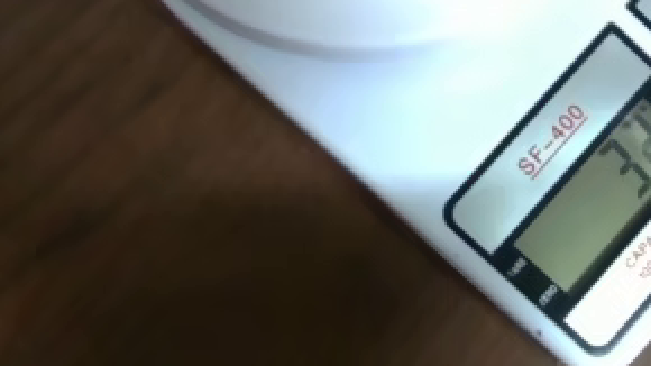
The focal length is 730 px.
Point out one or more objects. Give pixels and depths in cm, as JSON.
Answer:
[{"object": "display", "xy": [613, 196], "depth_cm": 17.6}]

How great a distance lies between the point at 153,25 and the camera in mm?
232

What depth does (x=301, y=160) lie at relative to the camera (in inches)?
8.41

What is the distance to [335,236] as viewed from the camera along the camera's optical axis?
0.678 feet

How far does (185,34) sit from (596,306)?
0.14 meters

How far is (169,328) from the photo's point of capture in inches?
8.28

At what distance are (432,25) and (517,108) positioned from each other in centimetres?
2.9

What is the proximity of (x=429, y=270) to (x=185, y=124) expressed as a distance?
0.269ft

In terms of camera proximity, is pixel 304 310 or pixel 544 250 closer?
pixel 544 250

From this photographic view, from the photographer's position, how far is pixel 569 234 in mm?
176

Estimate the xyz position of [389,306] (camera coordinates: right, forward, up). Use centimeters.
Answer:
(1.8, 19.9, -3.4)

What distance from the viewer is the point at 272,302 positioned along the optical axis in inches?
8.11

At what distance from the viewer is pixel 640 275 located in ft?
0.56

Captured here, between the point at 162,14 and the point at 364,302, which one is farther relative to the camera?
the point at 162,14

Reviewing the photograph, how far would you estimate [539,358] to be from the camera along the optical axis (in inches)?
7.40

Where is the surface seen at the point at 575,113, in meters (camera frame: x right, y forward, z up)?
(0.064, 0.180, 0.018)

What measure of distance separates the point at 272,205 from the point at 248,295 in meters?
0.03

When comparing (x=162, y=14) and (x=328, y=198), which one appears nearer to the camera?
(x=328, y=198)
